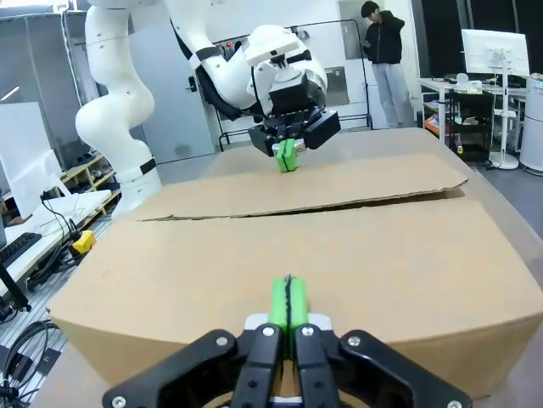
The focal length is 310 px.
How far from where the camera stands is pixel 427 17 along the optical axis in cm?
291.4

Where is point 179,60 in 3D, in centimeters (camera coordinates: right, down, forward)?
(-114.8, -187.0, 334.0)

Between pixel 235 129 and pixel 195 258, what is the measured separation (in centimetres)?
400.0

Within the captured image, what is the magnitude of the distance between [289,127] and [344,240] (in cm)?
22.6

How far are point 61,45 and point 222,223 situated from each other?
3913mm

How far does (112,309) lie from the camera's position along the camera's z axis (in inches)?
6.75

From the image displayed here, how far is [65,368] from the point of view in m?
0.256

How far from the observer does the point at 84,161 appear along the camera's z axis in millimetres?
2750

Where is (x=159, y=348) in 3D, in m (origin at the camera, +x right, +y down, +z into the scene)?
(-0.063, 0.077, 0.151)

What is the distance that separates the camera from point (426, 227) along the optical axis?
18.5cm

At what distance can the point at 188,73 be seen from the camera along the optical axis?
341.4 centimetres

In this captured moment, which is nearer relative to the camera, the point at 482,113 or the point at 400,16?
the point at 482,113

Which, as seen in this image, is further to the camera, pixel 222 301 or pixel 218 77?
pixel 218 77

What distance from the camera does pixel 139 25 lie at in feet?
10.446

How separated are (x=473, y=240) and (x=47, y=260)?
92.2cm

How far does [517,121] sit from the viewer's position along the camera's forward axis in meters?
2.181

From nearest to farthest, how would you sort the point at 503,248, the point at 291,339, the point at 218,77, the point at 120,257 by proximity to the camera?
the point at 291,339 < the point at 503,248 < the point at 120,257 < the point at 218,77

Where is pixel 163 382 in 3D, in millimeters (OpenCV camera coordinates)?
(-34, 53, 79)

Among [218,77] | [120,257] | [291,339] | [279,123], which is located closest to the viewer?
[291,339]

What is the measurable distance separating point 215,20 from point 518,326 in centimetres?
411.8

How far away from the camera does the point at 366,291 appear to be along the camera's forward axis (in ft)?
0.493

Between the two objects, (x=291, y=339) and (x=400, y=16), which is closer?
(x=291, y=339)

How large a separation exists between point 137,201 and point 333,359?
2.427 feet
